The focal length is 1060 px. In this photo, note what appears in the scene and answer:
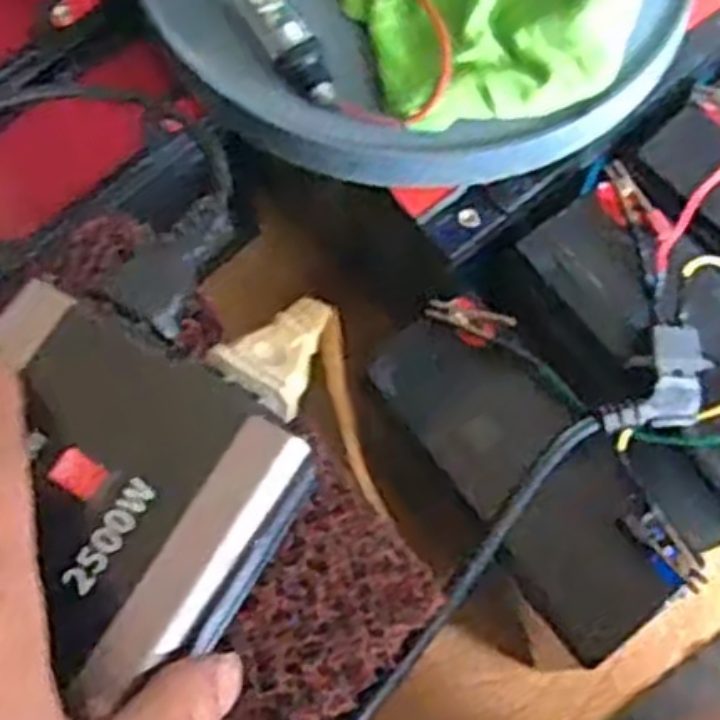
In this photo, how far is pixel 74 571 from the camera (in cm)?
30.4

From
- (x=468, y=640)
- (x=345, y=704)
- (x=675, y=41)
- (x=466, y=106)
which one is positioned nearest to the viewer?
(x=345, y=704)

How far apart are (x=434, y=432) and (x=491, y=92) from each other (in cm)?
16.1

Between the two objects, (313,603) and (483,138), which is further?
(483,138)

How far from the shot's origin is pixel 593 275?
507 millimetres

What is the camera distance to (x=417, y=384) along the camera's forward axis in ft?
1.659

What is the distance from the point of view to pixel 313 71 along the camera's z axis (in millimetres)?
495

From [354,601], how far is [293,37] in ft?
0.868

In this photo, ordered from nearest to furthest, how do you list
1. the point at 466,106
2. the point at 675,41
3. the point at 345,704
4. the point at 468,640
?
the point at 345,704, the point at 466,106, the point at 675,41, the point at 468,640

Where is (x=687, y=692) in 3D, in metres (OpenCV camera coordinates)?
(0.188, 0.190, 0.611)

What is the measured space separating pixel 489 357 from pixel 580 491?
7.5 cm

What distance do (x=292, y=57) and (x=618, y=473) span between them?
245 millimetres

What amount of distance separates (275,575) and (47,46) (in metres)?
0.346

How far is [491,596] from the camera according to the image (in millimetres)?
618

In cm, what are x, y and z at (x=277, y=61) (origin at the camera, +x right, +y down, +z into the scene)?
(-3.9, -14.1, 49.1)

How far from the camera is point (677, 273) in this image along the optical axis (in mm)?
485

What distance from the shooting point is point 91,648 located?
11.81 inches

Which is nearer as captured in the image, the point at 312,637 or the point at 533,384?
the point at 312,637

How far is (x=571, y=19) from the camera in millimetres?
472

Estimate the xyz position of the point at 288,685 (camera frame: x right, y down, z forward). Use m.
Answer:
(-0.024, 0.109, 0.360)

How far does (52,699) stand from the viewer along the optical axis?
0.252 metres

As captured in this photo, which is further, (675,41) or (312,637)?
(675,41)

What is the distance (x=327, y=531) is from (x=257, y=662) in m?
0.049
